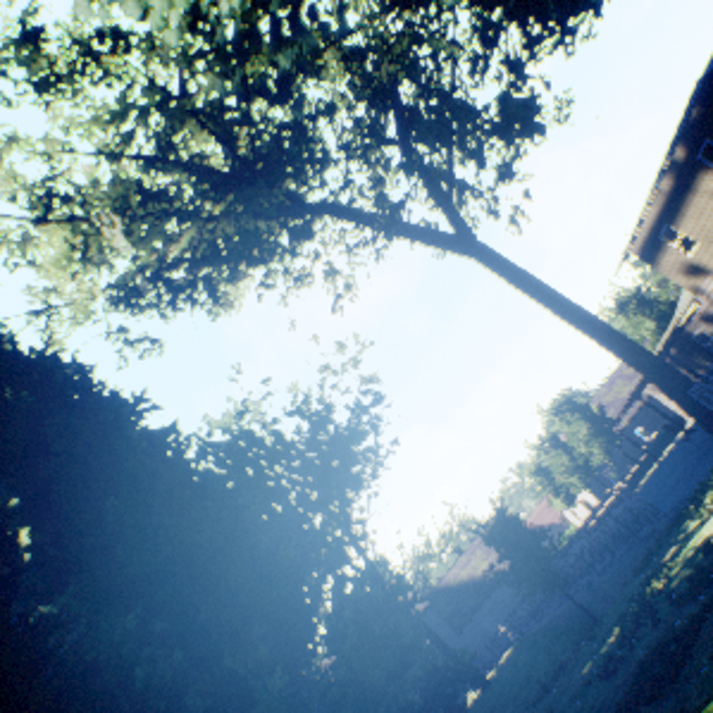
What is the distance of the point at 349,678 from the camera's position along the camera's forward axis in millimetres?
24632

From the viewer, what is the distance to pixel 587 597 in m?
22.4

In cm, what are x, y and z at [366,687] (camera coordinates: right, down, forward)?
(37, 1121, 2469)

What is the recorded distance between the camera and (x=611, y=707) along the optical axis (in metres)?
7.55

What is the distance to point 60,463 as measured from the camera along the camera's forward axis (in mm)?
27708

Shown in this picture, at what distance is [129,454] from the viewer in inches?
1022

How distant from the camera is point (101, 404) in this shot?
30.9m

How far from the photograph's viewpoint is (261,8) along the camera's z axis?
1970cm

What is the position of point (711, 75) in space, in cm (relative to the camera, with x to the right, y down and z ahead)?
(1177, -911, 2533)

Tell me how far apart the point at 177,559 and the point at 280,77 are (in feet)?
48.6

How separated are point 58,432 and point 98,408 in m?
2.33

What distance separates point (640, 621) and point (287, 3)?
44.5 ft

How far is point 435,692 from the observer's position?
82.5 feet

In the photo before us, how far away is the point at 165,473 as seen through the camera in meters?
26.6

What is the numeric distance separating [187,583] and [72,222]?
12653 mm

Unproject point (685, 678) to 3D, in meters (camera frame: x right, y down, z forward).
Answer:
(2.69, 2.64, 5.85)
